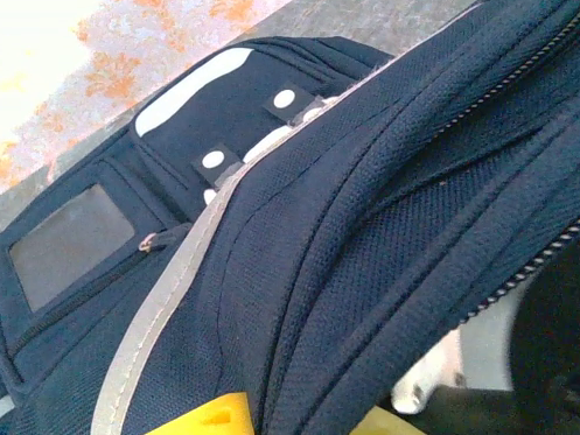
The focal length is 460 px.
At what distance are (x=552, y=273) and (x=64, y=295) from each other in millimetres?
283

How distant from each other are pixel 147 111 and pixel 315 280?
0.306 metres

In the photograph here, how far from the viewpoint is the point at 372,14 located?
1.529 feet

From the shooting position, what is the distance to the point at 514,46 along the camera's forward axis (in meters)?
0.074

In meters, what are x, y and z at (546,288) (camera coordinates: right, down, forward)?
(0.049, 0.014, 0.088)

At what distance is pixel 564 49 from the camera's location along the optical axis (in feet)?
0.243

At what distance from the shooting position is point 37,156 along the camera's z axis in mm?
448

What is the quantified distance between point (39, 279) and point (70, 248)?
0.096ft

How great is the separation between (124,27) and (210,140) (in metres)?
0.181

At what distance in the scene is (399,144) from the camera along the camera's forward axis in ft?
0.238

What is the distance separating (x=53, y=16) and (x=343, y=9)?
271mm

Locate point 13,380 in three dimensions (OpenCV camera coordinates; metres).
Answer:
(-0.169, 0.099, 0.267)

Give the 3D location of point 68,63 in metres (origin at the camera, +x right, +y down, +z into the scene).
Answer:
(-0.198, -0.137, 0.409)

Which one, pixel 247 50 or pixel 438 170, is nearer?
pixel 438 170

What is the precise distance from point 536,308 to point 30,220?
33.7 cm

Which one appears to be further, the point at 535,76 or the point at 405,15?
the point at 405,15

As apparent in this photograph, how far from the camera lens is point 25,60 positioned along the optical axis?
1.264ft

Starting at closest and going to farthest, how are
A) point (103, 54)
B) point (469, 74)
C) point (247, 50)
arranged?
point (469, 74), point (247, 50), point (103, 54)

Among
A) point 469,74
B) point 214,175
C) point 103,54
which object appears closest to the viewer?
point 469,74

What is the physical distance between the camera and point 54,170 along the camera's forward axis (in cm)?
45.0

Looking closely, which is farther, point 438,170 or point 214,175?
point 214,175

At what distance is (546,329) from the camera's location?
86 mm

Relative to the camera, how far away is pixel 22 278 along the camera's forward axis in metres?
0.307
